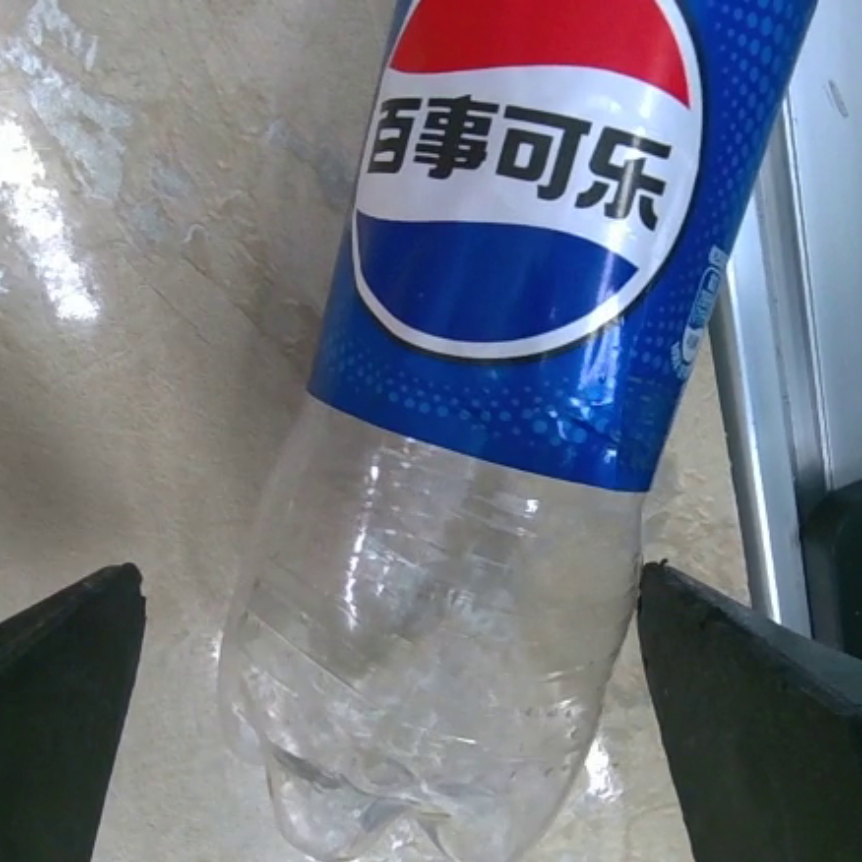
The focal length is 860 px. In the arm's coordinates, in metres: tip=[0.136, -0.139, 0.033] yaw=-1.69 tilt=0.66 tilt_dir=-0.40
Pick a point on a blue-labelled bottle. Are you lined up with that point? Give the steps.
Blue-labelled bottle: at (520, 219)
Going straight down, the gripper lands at: (387, 635)
Error right in the image ≈ 0.010 m
Error up in the image ≈ 0.066 m
Image right, in the arm's axes = (cos(yaw), sin(yaw)) = (cos(-1.69), sin(-1.69)) = (-0.119, -0.993)
Image up, in the arm's axes = (-sin(yaw), cos(yaw)) = (0.993, -0.119)
Move = error right · image right + error up · image up = 0.010 · (-0.119, -0.993) + 0.066 · (0.993, -0.119) = (0.064, -0.018) m
Goal = tip + move = (0.136, -0.139) + (0.064, -0.018) = (0.200, -0.157) m
Length of the move = √(0.064² + (-0.018)²) = 0.066 m
Lined up (within 0.02 m)? 0.066 ≥ 0.02, so no
